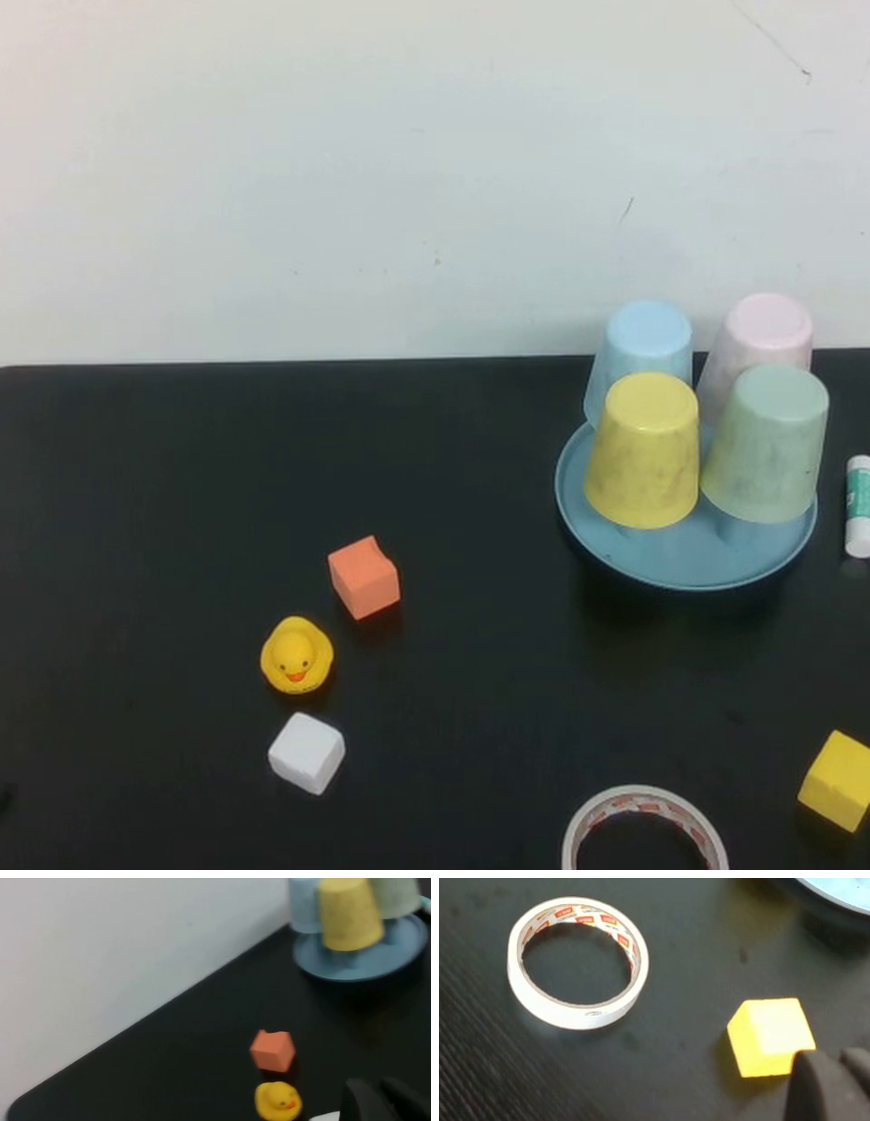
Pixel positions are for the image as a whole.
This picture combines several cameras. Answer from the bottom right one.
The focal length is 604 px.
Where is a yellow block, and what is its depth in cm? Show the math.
Pixel: (769, 1035)
Opposite edges: (732, 1048), (808, 1024)
Span in the image = √((808 − 732)² + (1048 − 1024)²) = 80 px
True span ≈ 4.6 cm
Distance = focal length × true span ÷ span in the image = 604 × 4.6 ÷ 80 = 34.7 cm
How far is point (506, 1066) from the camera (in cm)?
34.1
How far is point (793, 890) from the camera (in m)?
0.456
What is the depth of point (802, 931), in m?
0.434
